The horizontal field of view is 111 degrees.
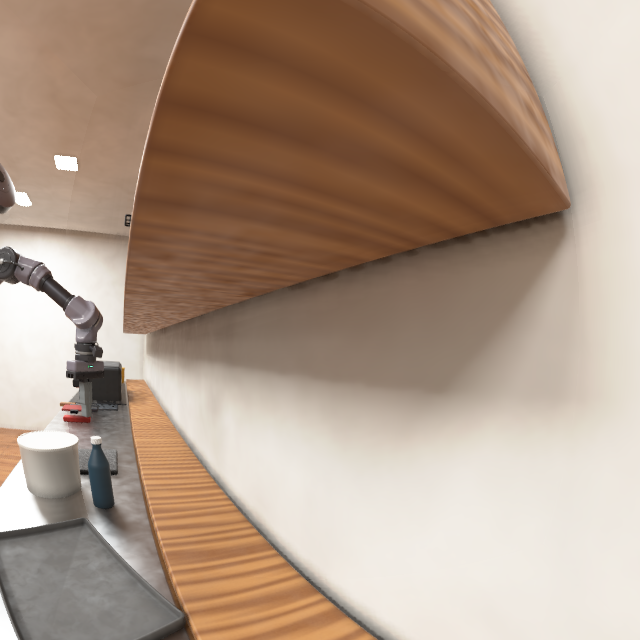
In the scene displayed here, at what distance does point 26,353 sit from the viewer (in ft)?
11.49

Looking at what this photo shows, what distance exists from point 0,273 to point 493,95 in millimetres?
1088

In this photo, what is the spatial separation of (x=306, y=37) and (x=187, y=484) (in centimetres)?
119.8

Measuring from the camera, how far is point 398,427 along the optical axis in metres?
0.42

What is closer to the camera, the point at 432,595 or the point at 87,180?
the point at 432,595

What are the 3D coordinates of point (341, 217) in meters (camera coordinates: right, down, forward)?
(0.021, -0.099, 0.308)

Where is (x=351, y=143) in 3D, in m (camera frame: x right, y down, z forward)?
(0.020, -0.110, 0.186)

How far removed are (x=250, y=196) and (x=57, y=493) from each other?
1069 millimetres

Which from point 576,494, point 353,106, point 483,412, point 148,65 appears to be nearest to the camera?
point 353,106

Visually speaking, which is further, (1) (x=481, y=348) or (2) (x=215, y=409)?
(2) (x=215, y=409)

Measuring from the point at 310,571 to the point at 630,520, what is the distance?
613 millimetres

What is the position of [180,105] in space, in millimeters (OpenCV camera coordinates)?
(-76, -117, 142)

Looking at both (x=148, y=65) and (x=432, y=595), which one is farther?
(x=148, y=65)

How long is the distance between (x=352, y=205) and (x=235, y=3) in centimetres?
20.8

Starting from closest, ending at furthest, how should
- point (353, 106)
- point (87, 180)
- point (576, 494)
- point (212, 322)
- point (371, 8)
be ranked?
1. point (371, 8)
2. point (353, 106)
3. point (576, 494)
4. point (212, 322)
5. point (87, 180)

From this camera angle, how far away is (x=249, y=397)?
85.3cm

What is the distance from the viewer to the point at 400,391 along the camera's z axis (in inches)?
16.81

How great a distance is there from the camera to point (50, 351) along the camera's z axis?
3738 mm

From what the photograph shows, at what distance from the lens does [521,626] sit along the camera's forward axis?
8.26 inches

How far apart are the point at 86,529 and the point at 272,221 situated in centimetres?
88.3

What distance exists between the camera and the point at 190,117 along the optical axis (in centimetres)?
15.4

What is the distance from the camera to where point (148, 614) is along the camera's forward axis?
1.195ft

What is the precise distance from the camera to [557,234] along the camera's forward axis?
0.856 feet
